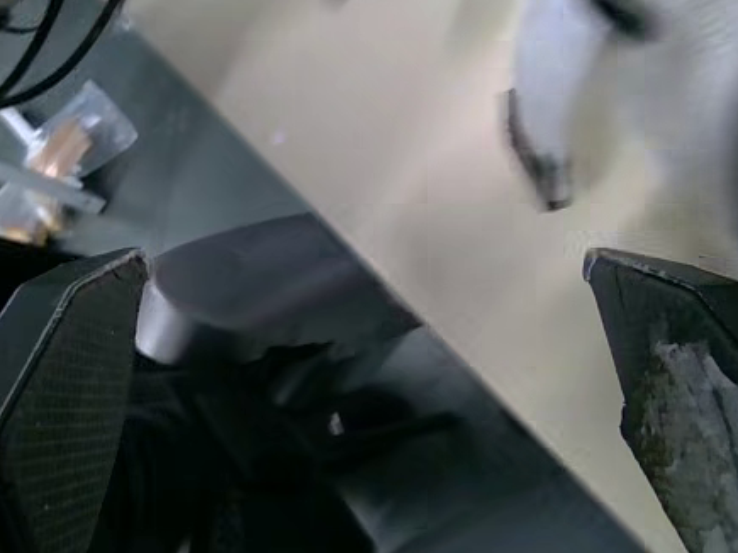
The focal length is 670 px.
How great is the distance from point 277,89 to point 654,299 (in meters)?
0.176

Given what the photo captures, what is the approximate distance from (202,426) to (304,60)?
19.8 centimetres

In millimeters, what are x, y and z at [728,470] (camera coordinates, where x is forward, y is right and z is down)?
(73, 37, 20)

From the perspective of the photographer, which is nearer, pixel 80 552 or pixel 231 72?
pixel 80 552

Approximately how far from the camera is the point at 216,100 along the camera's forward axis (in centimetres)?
25.0

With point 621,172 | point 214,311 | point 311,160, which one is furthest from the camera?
point 214,311

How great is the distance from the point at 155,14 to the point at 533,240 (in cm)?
21.2

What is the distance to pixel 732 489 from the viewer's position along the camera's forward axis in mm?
72

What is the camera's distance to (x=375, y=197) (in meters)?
0.200

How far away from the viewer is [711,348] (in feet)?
0.242

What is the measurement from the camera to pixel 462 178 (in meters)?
0.183

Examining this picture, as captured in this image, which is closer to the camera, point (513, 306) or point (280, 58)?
point (513, 306)

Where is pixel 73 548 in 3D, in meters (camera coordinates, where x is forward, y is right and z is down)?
(0.072, -0.032, 0.030)

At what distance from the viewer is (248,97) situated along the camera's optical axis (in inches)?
9.46

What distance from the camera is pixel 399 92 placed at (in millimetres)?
202

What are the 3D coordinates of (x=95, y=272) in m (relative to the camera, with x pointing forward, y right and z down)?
(0.083, -0.035, -0.001)

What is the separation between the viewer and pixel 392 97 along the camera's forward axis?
8.02 inches

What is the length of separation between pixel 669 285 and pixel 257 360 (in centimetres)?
36.2

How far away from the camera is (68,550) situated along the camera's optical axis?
70mm

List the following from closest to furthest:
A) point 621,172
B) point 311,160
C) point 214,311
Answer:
point 621,172 < point 311,160 < point 214,311

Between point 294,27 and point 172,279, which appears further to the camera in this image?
point 172,279

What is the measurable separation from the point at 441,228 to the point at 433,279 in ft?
0.047

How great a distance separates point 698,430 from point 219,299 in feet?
1.184
